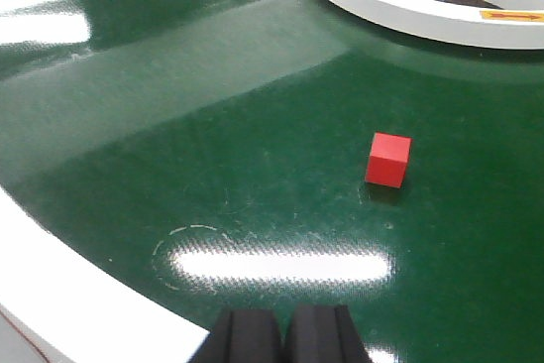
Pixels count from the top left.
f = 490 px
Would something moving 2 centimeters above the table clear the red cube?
no
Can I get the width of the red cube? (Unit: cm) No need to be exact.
3 centimeters
